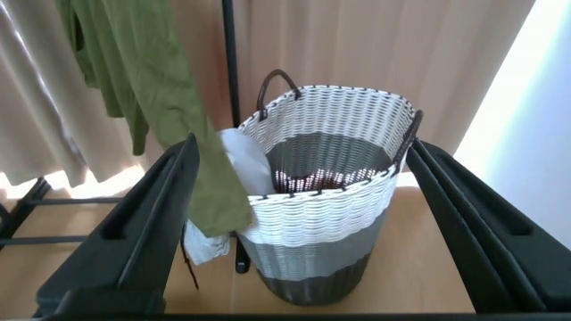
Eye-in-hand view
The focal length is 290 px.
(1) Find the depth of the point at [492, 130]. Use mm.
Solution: 933 millimeters.
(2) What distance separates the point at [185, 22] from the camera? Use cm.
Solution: 73.7 centimeters, roughly.
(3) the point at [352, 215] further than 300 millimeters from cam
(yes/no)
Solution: yes
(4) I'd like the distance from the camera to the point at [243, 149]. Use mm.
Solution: Maybe 524 millimeters.
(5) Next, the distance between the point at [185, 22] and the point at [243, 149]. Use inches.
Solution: The distance is about 17.2 inches.
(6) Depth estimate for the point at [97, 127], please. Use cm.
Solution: Roughly 93.4 centimeters.
